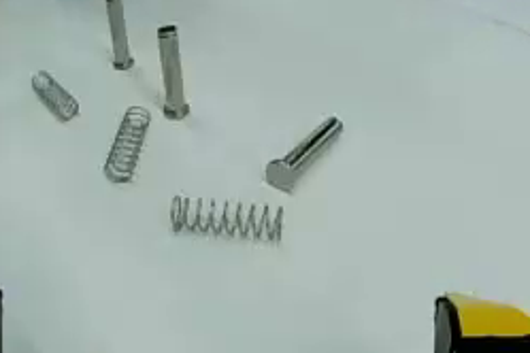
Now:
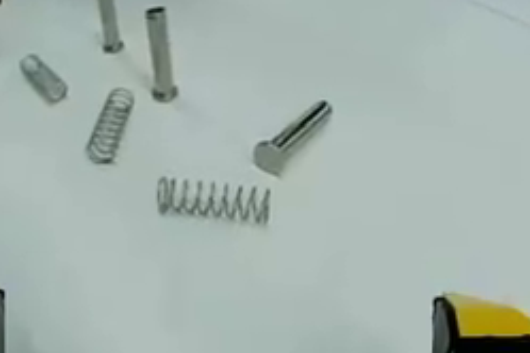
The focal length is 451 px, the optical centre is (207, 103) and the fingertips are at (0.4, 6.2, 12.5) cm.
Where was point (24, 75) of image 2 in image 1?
[35, 92]
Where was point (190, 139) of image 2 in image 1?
[202, 157]
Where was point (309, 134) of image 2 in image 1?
[320, 151]
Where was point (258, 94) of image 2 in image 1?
[266, 110]
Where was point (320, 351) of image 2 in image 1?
out of view
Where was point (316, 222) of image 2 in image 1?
[327, 238]
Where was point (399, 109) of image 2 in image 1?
[406, 124]
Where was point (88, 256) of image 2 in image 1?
[100, 272]
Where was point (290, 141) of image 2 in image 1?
[301, 158]
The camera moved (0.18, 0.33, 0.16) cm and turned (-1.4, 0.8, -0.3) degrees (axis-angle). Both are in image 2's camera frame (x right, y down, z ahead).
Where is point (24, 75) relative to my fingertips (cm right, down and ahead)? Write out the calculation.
In image 1: (35, 92)
Lens distortion: too large to triangulate
Depth by eye ≈ 31.8 cm
Right of the camera ≈ -13.7 cm
Down from the camera ≈ -2.1 cm
From the fingertips = (right, down, depth) - fingertips = (-13.7, -2.1, 31.8) - (0.4, 6.2, 12.5) = (-14.1, -8.3, 19.3) cm
Between the fingers? no
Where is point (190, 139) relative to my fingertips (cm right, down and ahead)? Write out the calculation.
In image 1: (202, 157)
Lens distortion: small
With the camera's turn undone = (202, 157) rotated by (1.4, -0.8, 0.3) degrees = (195, 146)
Parallax in y = 146 - 139 = 7 px, too small to triangulate
Depth by eye ≈ 25.0 cm
Right of the camera = (x - centre x) · depth / focal length = (190 - 207) · 25.0 / 451 = -0.9 cm
Down from the camera = (y - centre y) · depth / focal length = (139 - 103) · 25.0 / 451 = 2.0 cm
From the fingertips = (right, down, depth) - fingertips = (-0.9, 2.0, 25.0) - (0.4, 6.2, 12.5) = (-1.3, -4.2, 12.5) cm
Between the fingers? no
